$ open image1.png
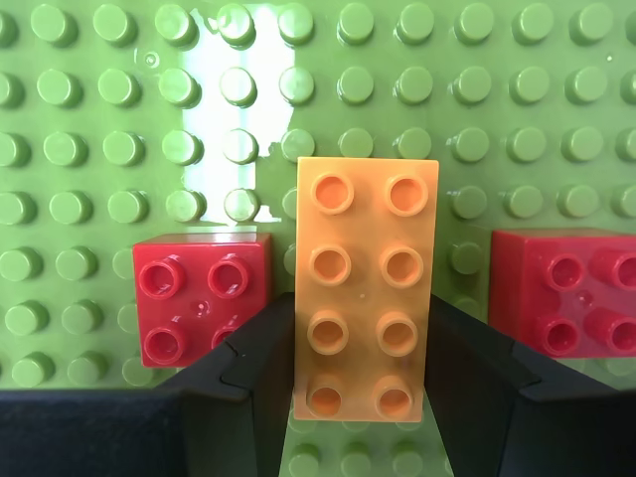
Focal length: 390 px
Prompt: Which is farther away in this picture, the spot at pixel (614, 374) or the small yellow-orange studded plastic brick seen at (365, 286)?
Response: The spot at pixel (614, 374).

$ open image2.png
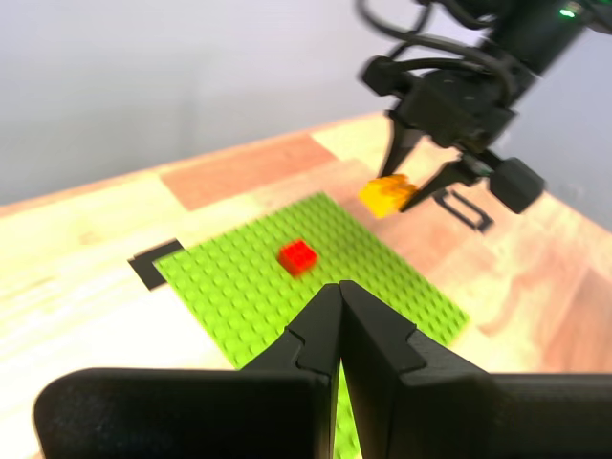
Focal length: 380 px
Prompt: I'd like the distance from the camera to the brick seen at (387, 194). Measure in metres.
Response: 0.346m.

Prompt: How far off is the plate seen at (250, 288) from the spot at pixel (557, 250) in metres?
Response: 0.508m.

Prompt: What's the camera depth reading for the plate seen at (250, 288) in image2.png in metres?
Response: 0.387m.

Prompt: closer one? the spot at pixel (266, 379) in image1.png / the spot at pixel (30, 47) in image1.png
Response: The spot at pixel (266, 379) in image1.png.

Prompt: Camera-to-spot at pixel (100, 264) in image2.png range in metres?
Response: 0.361m.

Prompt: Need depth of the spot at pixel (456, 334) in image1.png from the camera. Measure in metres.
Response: 0.078m.

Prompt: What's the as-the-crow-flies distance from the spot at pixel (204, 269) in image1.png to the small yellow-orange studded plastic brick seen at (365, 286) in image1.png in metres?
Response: 0.040m.

